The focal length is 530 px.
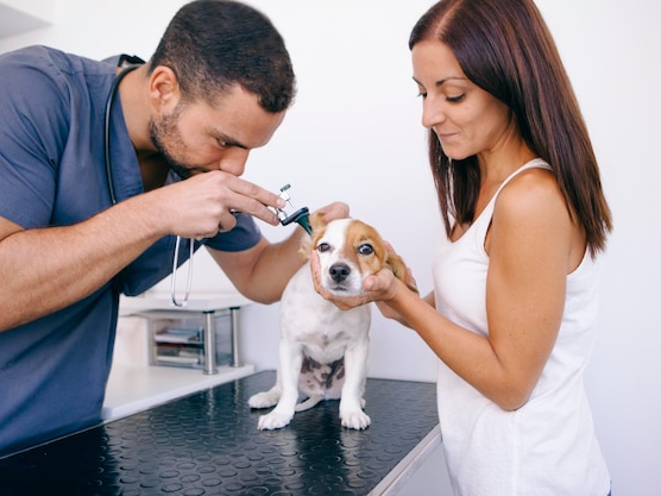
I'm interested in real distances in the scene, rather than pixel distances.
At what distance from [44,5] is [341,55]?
1316 millimetres

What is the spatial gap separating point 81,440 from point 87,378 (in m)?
0.12

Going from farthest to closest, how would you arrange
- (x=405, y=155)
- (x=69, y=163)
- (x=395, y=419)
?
(x=405, y=155), (x=395, y=419), (x=69, y=163)

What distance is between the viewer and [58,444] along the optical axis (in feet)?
3.44

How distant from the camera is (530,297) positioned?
29.1 inches

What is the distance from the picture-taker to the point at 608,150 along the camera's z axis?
54.0 inches

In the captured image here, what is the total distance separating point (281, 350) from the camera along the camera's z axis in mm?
1235

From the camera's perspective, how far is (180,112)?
3.30 ft

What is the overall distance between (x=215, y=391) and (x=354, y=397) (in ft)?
1.71

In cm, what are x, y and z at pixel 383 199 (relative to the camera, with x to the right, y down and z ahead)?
(16, -15, 163)

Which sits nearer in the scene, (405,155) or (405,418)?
(405,418)

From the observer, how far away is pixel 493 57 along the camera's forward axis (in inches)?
30.9

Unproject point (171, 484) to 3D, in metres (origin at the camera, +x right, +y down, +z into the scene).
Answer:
(-0.26, 0.39, 0.86)

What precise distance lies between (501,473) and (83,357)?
2.75 feet

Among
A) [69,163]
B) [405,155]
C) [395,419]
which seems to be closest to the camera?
[69,163]

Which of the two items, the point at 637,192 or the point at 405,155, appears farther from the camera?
the point at 405,155

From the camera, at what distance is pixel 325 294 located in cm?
102

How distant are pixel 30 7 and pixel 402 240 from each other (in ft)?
5.65

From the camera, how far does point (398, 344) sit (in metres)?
1.63

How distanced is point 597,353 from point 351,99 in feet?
3.39

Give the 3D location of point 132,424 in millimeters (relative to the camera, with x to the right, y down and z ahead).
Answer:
(-453, 403, 1209)

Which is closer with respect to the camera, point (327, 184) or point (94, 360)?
point (94, 360)

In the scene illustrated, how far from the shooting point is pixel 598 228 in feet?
2.56
